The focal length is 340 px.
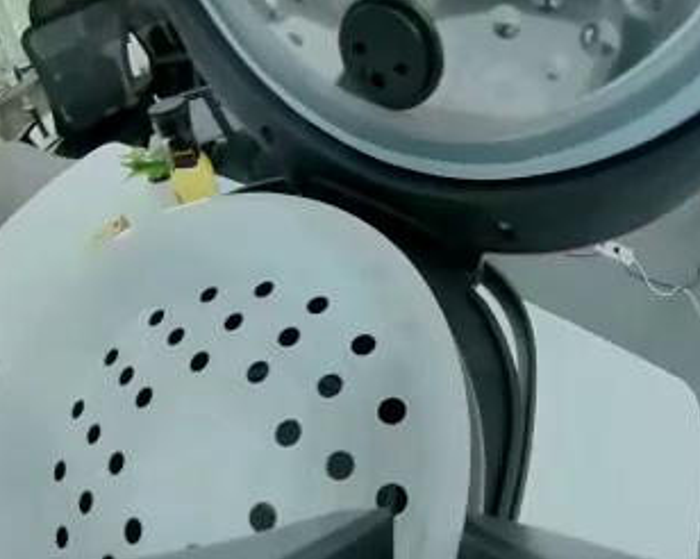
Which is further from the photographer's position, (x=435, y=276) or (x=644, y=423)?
(x=644, y=423)

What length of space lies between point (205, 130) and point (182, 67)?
0.569 meters

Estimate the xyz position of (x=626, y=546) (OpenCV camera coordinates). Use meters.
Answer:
(0.254, 0.248, 0.191)

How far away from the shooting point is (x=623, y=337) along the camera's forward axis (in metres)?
1.125

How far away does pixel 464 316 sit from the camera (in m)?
0.161

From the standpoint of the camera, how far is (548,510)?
230mm

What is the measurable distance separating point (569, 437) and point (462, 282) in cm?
24.1

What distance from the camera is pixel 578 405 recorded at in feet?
0.944

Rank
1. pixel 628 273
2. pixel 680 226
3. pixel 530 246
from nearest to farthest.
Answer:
pixel 530 246 < pixel 628 273 < pixel 680 226

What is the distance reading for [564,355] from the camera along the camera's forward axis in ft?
1.068

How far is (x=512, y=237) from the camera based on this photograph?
0.439 ft

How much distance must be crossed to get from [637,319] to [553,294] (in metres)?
0.428

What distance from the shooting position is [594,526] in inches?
8.33

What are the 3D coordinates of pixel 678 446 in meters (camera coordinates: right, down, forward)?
(0.361, 0.174, 0.239)

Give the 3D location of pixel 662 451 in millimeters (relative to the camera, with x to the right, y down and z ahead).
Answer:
(334, 176, 240)

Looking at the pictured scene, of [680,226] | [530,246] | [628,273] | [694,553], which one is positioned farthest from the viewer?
[680,226]

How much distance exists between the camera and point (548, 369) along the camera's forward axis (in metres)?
0.318

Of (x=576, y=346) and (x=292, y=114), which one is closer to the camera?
(x=292, y=114)

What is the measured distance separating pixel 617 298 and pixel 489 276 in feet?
5.057

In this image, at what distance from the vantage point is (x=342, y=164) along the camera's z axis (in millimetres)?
170

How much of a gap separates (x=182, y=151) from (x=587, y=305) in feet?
4.909

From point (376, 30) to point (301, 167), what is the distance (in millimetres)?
85

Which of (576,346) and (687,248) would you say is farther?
(687,248)
